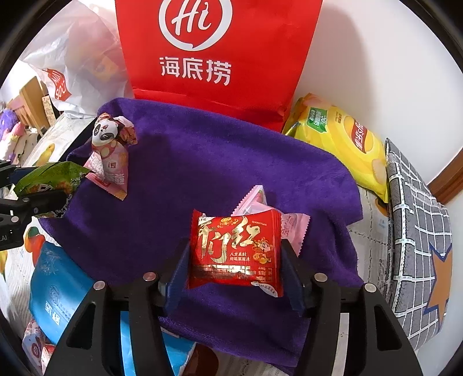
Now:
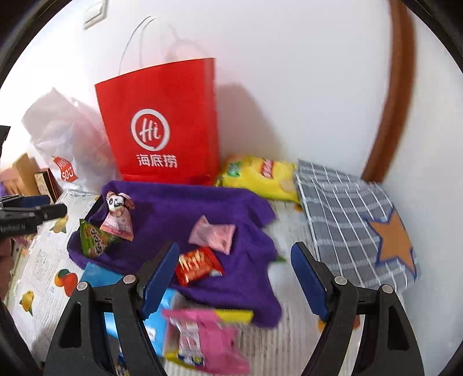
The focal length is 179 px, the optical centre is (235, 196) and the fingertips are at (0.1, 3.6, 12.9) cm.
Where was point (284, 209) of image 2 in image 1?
[367, 204]
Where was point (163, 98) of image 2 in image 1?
out of view
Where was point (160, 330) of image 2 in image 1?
out of view
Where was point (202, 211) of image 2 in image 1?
[254, 171]
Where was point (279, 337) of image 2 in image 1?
out of view
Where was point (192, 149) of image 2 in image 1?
[266, 57]
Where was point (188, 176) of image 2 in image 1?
[244, 105]
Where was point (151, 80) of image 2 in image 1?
out of view
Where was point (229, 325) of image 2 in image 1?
out of view
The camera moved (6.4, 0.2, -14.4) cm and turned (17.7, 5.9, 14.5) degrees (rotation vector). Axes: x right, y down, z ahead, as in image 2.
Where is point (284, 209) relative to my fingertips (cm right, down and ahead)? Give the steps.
Same point in image 1: (367, 204)
Lens distortion: too large to triangulate
Estimated depth: about 35.3 cm
Right of the camera: about 10.0 cm
Down from the camera: about 2.6 cm
Offset = (right, down, depth) - fingertips = (10.0, 2.6, 35.3) - (0.1, 3.6, 12.9) = (9.9, -1.0, 22.4) cm
Would the fingertips close on that exact spot? no
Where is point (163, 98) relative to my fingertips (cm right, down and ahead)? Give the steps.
Same point in image 1: out of view, so can't triangulate
Estimated depth: about 23.5 cm
Right of the camera: about -11.3 cm
Down from the camera: about -15.5 cm
Offset = (right, down, depth) - fingertips = (-11.3, -15.5, 23.5) - (0.1, 3.6, 12.9) = (-11.4, -19.1, 10.6) cm
Would the fingertips close on that exact spot? no
